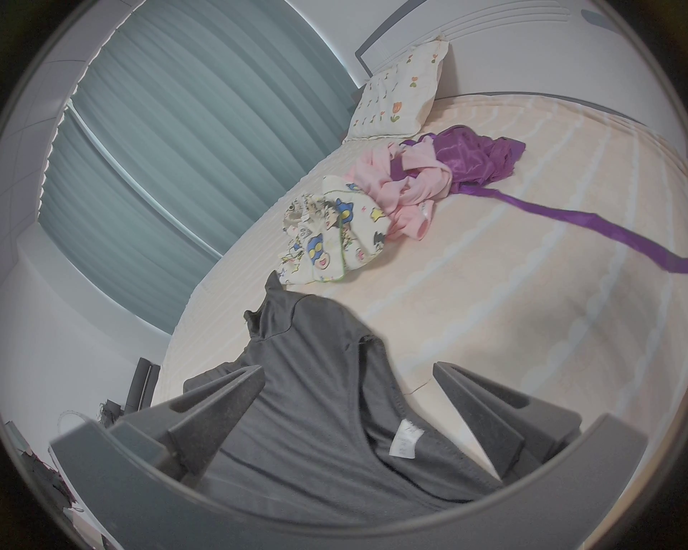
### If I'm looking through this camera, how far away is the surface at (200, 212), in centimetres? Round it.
126 cm

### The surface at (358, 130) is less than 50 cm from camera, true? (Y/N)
N

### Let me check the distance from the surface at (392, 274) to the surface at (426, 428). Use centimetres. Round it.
17 cm

